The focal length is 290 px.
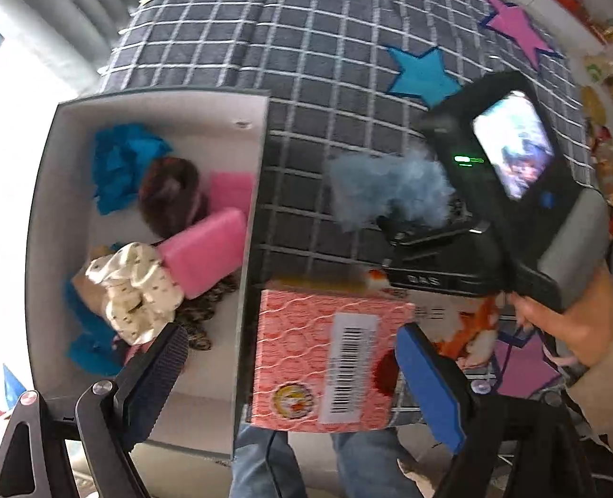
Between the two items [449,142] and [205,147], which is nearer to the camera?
[449,142]

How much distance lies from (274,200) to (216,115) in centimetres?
10.0

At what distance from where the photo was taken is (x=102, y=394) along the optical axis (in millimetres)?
61

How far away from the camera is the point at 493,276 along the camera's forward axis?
0.125 m

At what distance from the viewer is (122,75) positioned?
26.4 cm

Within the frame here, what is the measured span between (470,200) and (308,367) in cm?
10.9

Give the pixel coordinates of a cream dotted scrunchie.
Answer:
(137, 293)

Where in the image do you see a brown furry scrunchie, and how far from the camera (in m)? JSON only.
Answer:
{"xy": [172, 200], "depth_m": 0.209}

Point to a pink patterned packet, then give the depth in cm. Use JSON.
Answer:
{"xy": [321, 352], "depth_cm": 13.6}

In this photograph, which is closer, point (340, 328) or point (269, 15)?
point (340, 328)

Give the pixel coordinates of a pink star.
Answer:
[518, 28]

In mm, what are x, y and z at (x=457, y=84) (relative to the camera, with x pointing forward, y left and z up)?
(305, -206, 218)

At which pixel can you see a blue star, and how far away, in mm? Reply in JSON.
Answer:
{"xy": [423, 75], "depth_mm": 301}

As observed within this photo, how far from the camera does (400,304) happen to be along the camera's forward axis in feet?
0.464

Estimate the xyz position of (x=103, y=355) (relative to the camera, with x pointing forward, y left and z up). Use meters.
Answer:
(0.224, 0.200, -0.107)

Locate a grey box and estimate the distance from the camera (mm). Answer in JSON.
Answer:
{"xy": [146, 108], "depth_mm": 204}

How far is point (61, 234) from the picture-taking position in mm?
209

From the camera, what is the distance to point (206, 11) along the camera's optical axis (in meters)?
0.273

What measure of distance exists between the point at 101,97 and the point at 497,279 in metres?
0.310

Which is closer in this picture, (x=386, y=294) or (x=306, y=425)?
(x=306, y=425)

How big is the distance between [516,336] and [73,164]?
569 millimetres

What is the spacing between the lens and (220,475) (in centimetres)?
71.1

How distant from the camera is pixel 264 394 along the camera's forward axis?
0.442ft
